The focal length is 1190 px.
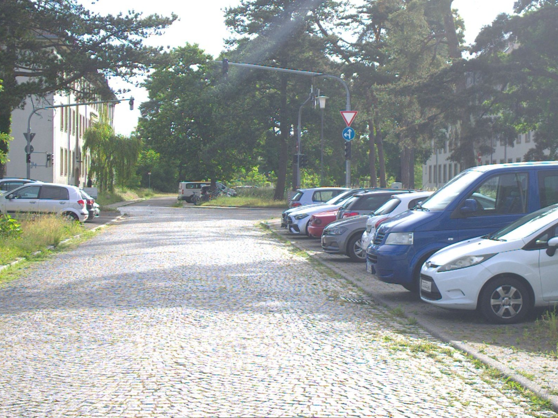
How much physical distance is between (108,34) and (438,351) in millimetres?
51529

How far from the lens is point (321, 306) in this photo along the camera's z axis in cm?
1598

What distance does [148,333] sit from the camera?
12.2 m

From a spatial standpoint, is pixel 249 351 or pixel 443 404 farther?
pixel 249 351

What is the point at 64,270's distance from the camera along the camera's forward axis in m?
20.9

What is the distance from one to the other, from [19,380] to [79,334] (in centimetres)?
304

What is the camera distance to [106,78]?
62.8m

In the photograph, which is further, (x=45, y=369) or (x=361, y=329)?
(x=361, y=329)

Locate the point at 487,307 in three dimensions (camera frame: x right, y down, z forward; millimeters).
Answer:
(2458, 1158, 14123)

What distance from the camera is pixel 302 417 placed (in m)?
7.93

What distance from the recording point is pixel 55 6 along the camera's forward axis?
5811cm

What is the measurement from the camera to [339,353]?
1129 centimetres

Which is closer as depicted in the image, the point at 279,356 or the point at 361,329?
the point at 279,356

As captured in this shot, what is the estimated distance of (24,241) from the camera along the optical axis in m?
26.1

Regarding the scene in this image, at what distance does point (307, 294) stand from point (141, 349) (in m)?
6.48

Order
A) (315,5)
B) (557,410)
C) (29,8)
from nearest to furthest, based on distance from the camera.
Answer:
(557,410) → (29,8) → (315,5)

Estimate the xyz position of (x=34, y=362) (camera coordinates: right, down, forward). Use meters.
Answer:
(-2.12, 1.32, 10.31)

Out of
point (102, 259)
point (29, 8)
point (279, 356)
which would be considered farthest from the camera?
point (29, 8)

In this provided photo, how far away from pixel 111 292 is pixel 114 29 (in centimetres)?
4611

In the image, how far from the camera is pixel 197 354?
35.3 ft

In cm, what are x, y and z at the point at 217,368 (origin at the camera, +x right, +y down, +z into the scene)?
(-51, 132, 990)

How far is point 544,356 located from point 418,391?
2858mm

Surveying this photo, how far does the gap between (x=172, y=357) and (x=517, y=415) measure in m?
3.18
